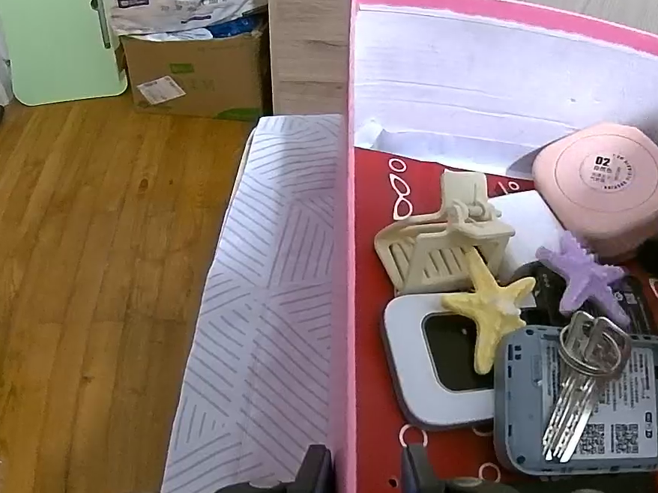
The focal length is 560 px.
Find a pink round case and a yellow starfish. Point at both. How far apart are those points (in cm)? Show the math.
Pink round case: pixel (607, 182), depth ≈ 25.5 cm
Yellow starfish: pixel (492, 308), depth ≈ 22.0 cm
Offset across the image ≈ 9.6 cm
Depth offset = 25.5 − 22.0 = 3.5 cm
Distance = √(offset across the image² + depth offset²) = √(9.6² + 3.5²) = 10.2 cm
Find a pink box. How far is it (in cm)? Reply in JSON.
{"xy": [513, 10], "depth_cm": 22.5}
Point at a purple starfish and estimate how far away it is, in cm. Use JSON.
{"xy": [585, 276], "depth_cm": 23.7}
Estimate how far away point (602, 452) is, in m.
0.20
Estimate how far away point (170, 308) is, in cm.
102.8
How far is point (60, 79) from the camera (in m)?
1.26
